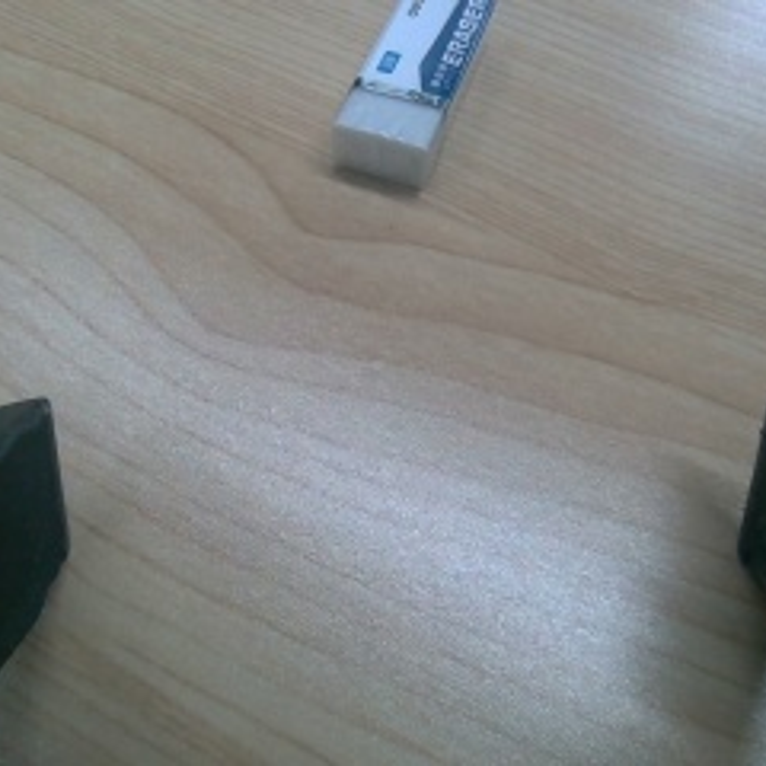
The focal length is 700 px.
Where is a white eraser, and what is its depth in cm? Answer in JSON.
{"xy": [390, 122], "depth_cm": 11.8}
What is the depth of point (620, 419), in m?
0.105
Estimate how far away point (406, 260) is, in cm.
11.9
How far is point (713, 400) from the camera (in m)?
0.107
